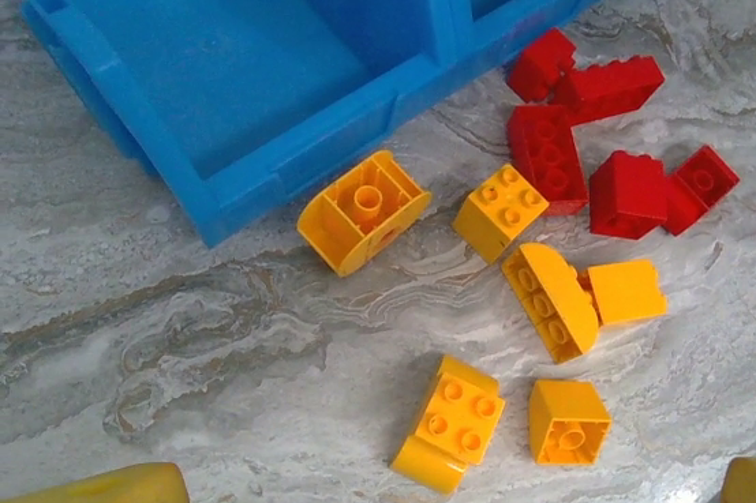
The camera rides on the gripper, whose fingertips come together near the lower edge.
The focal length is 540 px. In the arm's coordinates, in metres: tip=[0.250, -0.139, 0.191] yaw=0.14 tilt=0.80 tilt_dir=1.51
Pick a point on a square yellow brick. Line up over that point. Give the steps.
Square yellow brick: pixel (505, 206)
Going straight down, the gripper lands at: (378, 482)
Error right in the image ≈ 0.056 m
Error up in the image ≈ 0.133 m
Image right, in the arm's axes = (cos(yaw), sin(yaw)) = (cos(0.14), sin(0.14)) = (0.990, 0.140)
Image up, in the arm's axes = (-sin(yaw), cos(yaw)) = (-0.140, 0.990)
Move = error right · image right + error up · image up = 0.056 · (0.990, 0.140) + 0.133 · (-0.140, 0.990) = (0.037, 0.140) m
Target = tip + move = (0.250, -0.139) + (0.037, 0.140) = (0.287, 0.001) m
Length of the move = √(0.037² + 0.140²) = 0.145 m
Lined up to begin with (within 0.02 m)? 0.145 ≥ 0.02, so no
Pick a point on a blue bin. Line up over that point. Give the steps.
Blue bin: pixel (247, 78)
Going straight down, the gripper lands at: (378, 482)
Error right in the image ≈ -0.083 m
Error up in the image ≈ 0.218 m
Image right, in the arm's axes = (cos(yaw), sin(yaw)) = (cos(0.14), sin(0.14)) = (0.990, 0.140)
Image up, in the arm's axes = (-sin(yaw), cos(yaw)) = (-0.140, 0.990)
Move = error right · image right + error up · image up = -0.083 · (0.990, 0.140) + 0.218 · (-0.140, 0.990) = (-0.113, 0.204) m
Target = tip + move = (0.250, -0.139) + (-0.113, 0.204) = (0.137, 0.065) m
Length of the move = √((-0.113)² + 0.204²) = 0.233 m
Lined up to begin with (within 0.02 m)? 0.233 ≥ 0.02, so no
